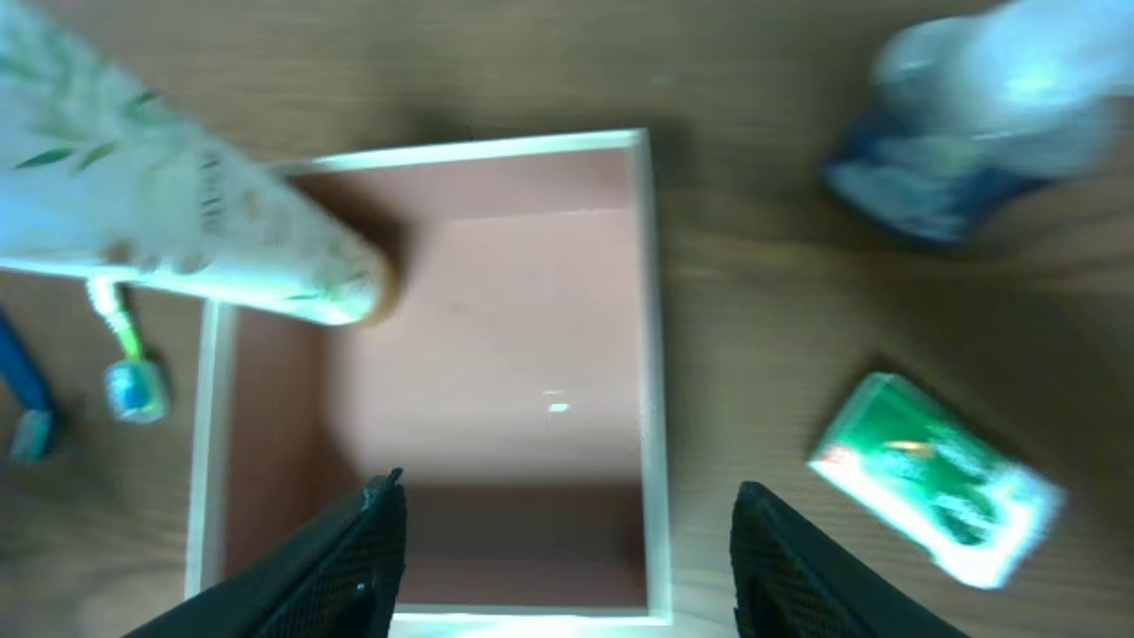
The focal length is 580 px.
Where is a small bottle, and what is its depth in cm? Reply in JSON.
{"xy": [989, 124], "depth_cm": 20.0}
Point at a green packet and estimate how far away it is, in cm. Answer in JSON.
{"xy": [963, 497], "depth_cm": 25.2}
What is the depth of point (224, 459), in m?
0.255
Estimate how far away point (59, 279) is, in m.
0.372
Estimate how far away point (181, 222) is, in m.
0.187
